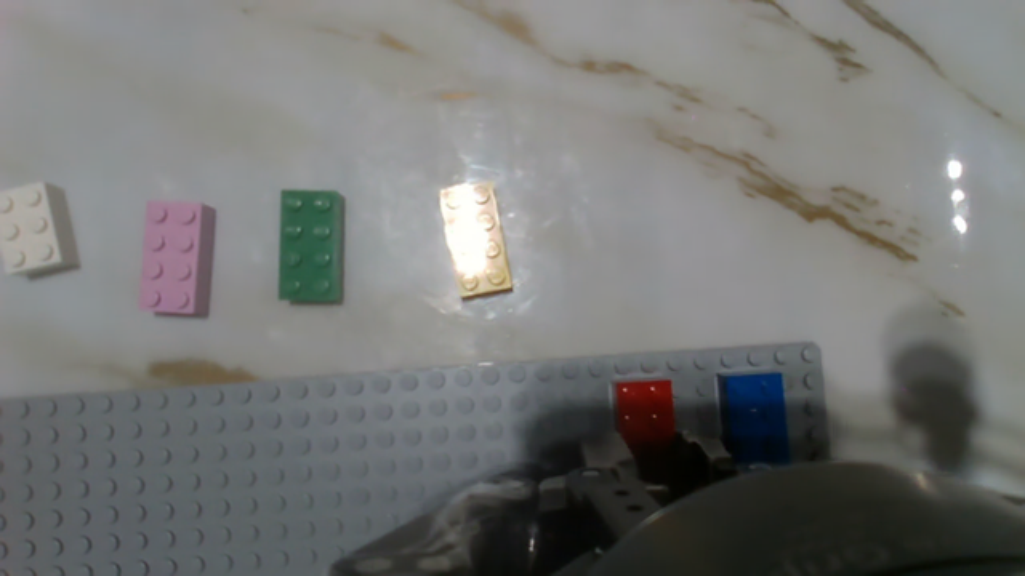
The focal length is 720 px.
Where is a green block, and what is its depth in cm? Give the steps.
Position in the image: (311, 207)
Opposite edges: (310, 301), (313, 190)
Apparent size = √((313 - 310)² + (301 - 190)²) = 111 px
True size ≈ 3.2 cm
Depth = focal length · true size / apparent size = 720 · 3.2 / 111 = 20.8 cm
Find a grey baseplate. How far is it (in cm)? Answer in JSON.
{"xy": [236, 479], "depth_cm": 21.2}
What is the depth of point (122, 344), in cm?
21.6
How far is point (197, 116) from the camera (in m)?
0.220
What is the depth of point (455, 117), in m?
0.222
